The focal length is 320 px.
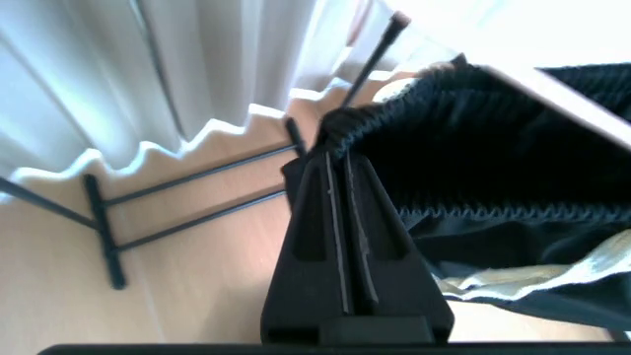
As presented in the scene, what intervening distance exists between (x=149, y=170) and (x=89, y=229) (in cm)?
27.8

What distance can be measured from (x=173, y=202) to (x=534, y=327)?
155.6cm

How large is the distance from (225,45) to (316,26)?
0.31 m

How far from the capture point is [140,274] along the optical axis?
3.533 feet

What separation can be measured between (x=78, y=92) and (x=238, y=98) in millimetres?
460

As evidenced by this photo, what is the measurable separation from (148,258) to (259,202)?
0.43 metres

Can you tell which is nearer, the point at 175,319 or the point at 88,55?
the point at 88,55

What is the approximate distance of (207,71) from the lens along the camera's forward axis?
3.285ft

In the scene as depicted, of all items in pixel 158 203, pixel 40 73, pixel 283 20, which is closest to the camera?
pixel 40 73

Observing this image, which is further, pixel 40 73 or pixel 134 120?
pixel 134 120

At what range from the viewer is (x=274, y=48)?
3.312 feet

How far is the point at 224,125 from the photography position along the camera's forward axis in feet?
4.29

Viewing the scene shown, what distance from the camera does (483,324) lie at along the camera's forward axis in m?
1.29

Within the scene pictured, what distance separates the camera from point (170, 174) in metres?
1.21

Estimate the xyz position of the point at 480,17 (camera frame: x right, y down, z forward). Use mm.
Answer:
(691, -661, 1306)

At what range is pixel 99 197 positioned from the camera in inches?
43.93

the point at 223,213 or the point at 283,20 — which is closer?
the point at 283,20

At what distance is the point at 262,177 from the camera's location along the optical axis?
1.28 m

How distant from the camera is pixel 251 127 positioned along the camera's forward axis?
1349 millimetres

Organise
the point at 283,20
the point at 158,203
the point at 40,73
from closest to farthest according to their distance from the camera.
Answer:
1. the point at 40,73
2. the point at 283,20
3. the point at 158,203

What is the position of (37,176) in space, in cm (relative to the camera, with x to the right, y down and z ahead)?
(-95.2, -0.6, 110.2)

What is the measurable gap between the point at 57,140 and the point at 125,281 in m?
0.50

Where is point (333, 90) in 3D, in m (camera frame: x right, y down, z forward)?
(0.092, -0.383, 1.401)
